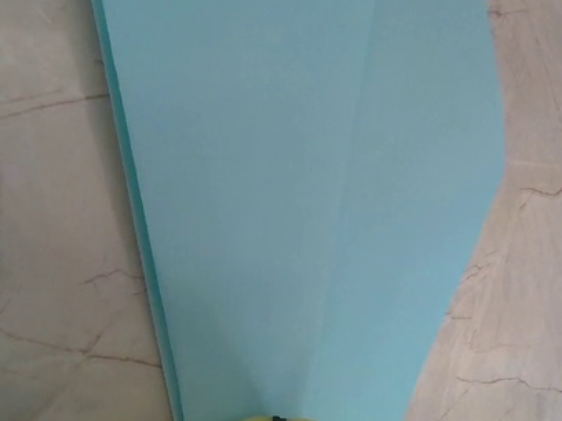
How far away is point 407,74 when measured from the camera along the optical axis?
0.110m

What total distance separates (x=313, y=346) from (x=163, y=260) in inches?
1.29

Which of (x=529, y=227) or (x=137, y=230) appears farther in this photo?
(x=529, y=227)

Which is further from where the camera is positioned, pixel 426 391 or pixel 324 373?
pixel 426 391

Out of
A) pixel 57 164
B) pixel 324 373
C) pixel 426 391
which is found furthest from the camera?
pixel 426 391

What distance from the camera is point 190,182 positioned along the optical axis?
0.084 m

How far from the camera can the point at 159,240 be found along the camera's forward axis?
81 millimetres

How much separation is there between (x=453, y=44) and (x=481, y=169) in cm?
2.9

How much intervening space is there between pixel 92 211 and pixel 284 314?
36 mm

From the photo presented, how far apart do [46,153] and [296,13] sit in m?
0.048

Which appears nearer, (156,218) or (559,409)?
(156,218)

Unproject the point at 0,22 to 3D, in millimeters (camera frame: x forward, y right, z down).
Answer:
(71, -36, -24)

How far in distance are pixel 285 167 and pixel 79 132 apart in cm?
3.3

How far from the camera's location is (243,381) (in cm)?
8.8

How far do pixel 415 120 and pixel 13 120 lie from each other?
7.4 centimetres

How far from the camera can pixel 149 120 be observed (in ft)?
0.265

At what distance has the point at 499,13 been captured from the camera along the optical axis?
137 millimetres

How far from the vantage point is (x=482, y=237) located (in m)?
0.132

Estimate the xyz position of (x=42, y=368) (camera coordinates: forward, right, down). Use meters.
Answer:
(0.072, -0.033, 0.022)

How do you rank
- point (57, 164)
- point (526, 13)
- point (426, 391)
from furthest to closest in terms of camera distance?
point (526, 13) > point (426, 391) > point (57, 164)

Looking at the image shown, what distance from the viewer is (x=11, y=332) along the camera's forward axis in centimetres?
7.0

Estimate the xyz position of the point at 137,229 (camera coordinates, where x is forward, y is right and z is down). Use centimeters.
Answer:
(8.1, -2.2, 0.3)

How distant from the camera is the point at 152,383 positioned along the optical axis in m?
0.081
